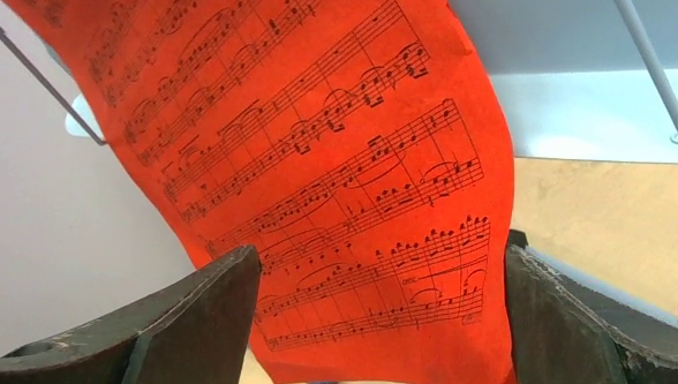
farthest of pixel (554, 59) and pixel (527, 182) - Pixel (527, 182).
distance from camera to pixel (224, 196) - 244 mm.
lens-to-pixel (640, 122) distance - 143 mm.
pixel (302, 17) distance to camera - 180 mm.
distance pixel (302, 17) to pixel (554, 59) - 88 mm.
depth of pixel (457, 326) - 187 mm.
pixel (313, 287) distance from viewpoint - 235 mm.
